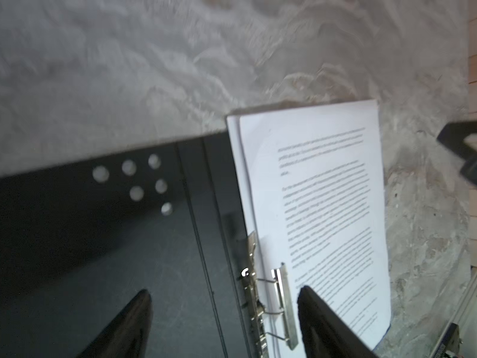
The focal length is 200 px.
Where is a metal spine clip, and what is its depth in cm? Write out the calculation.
Location: (249, 279)
Endpoints: (245, 297), (289, 289)
Size in pixels = sqrt((289 - 245)**2 + (297 - 289)**2) = 45 px
Actual size ~ 3.6 cm
Distance = focal length * actual size / size in pixels = 200 * 3.6 / 45 = 16.0 cm
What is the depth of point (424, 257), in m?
0.361
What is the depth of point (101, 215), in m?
0.114
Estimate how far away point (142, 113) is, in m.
0.124
